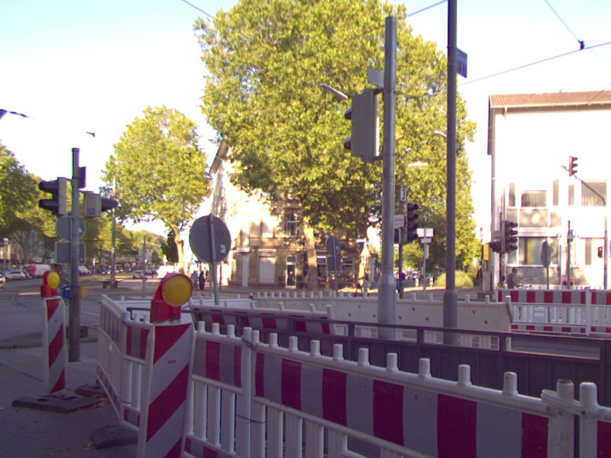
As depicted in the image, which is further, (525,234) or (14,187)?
(14,187)

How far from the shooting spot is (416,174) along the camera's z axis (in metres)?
43.6

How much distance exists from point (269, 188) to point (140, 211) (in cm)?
3384

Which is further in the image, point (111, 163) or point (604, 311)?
point (111, 163)

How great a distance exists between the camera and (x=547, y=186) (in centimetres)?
3635

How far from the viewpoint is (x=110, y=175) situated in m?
62.0

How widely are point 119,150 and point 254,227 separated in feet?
61.3

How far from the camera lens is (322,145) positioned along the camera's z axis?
36093 millimetres

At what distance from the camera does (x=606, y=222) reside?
1122 inches

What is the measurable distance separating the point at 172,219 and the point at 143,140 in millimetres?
9022

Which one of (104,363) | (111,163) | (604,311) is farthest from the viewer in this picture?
(111,163)

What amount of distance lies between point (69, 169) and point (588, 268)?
112ft

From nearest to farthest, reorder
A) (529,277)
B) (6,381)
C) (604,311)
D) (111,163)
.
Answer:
(6,381) → (604,311) → (529,277) → (111,163)

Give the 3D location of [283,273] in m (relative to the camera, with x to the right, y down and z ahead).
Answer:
(-1.89, 4.01, 53.86)

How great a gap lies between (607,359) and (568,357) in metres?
0.97

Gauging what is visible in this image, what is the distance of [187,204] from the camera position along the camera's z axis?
60.4 m

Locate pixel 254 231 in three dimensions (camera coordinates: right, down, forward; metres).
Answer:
(-4.63, 0.24, 54.61)

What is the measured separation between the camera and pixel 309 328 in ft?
17.5

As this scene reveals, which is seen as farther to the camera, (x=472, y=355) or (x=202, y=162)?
(x=202, y=162)

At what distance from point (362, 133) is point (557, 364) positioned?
6.17 meters

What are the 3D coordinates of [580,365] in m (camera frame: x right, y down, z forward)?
(4.41, 2.13, 8.80)

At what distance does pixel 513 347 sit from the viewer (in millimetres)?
5585

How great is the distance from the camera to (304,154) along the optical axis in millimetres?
35454
